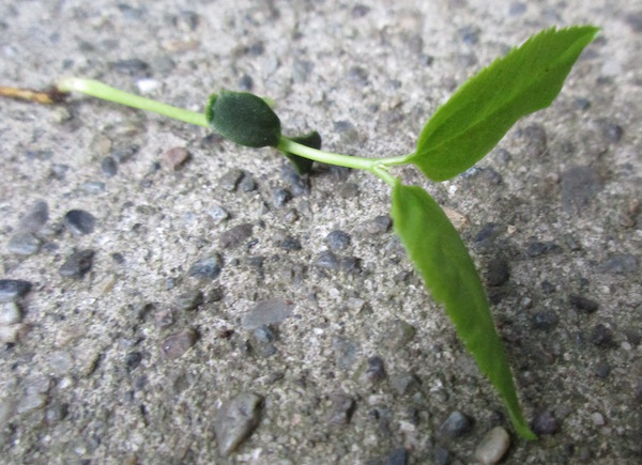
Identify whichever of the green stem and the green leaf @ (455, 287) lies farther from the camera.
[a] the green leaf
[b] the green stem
[b]
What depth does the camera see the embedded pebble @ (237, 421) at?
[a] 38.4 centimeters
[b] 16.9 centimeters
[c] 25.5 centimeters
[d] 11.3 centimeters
[d]
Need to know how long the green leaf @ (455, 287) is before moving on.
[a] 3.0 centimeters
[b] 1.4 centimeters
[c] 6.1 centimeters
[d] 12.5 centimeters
[a]
